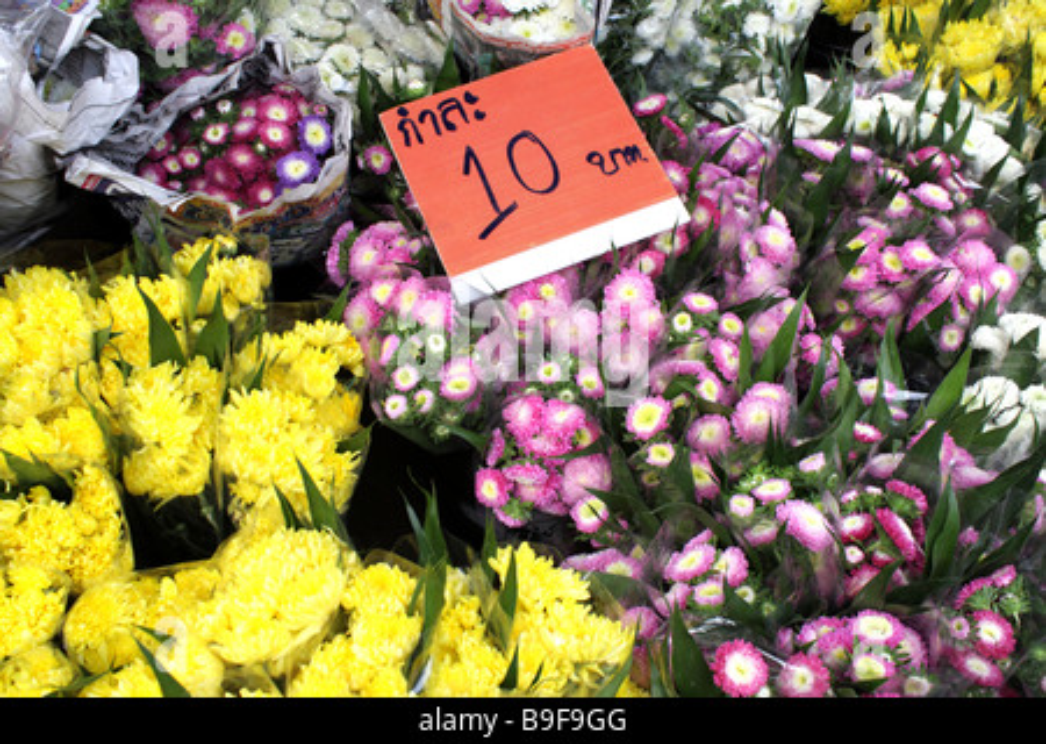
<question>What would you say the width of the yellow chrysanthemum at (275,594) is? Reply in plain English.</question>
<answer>The real width of the yellow chrysanthemum at (275,594) is roughly 3.6 inches.</answer>
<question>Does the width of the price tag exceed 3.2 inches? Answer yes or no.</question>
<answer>Yes</answer>
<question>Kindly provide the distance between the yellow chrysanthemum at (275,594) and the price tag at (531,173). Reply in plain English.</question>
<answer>Measured in 3D, the distance from the yellow chrysanthemum at (275,594) to the price tag at (531,173) is 16.6 inches.</answer>
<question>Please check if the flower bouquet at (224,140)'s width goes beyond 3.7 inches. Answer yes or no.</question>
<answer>Yes</answer>
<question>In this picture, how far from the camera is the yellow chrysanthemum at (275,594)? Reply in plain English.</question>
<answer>The depth of the yellow chrysanthemum at (275,594) is 28.1 inches.</answer>
